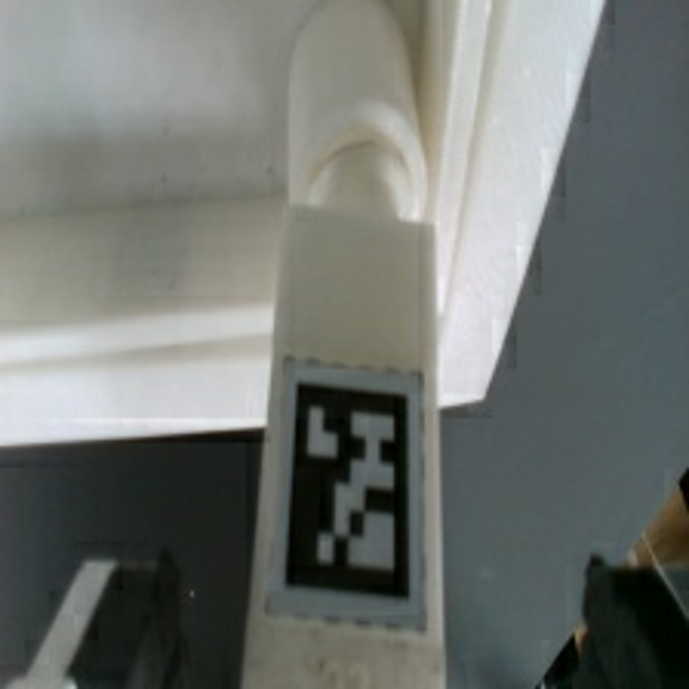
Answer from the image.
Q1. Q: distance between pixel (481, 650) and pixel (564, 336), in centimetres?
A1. About 20.9 centimetres apart.

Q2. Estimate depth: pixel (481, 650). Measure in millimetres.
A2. Roughly 362 millimetres from the viewpoint.

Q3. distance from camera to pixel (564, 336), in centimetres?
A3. I'd say 19.8 centimetres.

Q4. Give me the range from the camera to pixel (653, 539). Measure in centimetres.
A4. I'd say 214.8 centimetres.

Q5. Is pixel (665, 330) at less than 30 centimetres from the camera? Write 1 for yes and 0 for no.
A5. 1

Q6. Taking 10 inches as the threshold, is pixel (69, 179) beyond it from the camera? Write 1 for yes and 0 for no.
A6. 0

